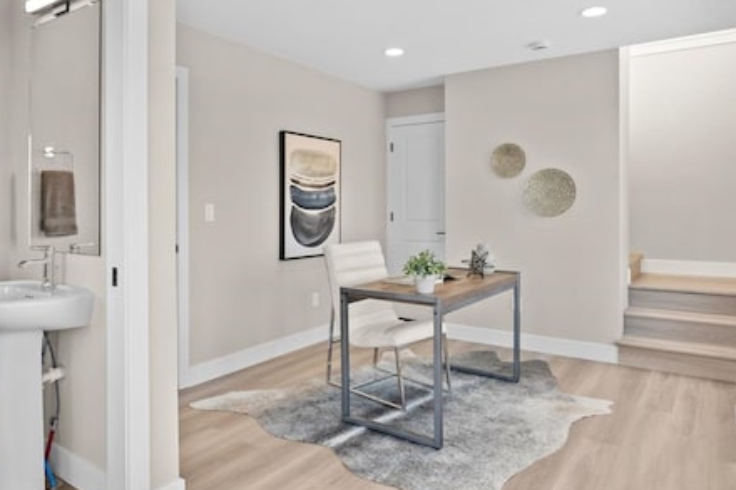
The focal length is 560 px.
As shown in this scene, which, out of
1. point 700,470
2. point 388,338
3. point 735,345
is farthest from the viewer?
point 735,345

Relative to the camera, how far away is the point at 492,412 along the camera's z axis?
336 cm

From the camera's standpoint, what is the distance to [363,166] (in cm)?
546

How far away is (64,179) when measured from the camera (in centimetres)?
249

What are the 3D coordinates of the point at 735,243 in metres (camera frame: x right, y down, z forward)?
(3.42, -0.03, 5.52)

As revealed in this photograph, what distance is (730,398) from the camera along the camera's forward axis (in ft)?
12.2

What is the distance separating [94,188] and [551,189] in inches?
139

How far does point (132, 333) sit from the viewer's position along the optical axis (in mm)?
1980

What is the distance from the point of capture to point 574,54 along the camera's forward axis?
174 inches

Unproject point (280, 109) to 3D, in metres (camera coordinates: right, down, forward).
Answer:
(-0.71, -1.09, 4.40)

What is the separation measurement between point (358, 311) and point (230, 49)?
2.08 meters

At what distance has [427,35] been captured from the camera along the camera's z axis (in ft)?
12.5

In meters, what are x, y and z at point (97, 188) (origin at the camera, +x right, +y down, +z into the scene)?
(-1.17, -0.25, 2.33)

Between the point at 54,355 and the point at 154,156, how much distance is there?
1.11 metres

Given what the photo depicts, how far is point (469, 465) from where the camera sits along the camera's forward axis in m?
2.67

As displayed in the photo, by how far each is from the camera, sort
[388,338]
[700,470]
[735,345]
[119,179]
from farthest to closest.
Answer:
1. [735,345]
2. [388,338]
3. [700,470]
4. [119,179]

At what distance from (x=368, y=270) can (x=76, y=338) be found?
1.86 meters

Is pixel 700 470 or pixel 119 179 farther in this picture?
pixel 700 470

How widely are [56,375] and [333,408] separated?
5.11 feet

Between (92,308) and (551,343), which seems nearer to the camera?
(92,308)

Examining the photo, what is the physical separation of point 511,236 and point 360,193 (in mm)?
1471

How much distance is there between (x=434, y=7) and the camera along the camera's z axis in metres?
3.27

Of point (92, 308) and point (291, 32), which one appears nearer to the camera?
point (92, 308)
